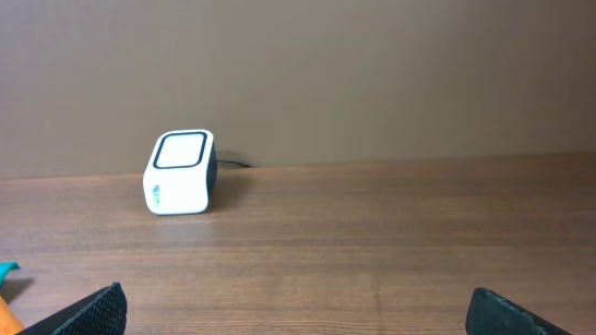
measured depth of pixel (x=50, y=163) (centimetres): 65.4
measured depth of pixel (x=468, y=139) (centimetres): 62.7
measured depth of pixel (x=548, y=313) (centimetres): 31.4
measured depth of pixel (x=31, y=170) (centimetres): 66.1
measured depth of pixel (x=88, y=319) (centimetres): 7.8
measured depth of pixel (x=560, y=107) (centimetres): 60.1
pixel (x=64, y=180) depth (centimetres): 64.6
